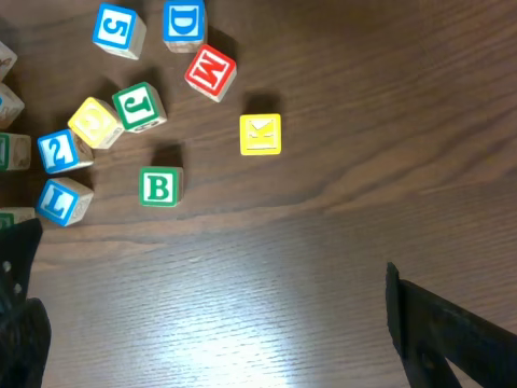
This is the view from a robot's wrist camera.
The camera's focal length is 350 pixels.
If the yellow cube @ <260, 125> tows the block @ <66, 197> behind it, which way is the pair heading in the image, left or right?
Right.
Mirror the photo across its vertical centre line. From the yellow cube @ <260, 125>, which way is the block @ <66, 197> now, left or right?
Right.
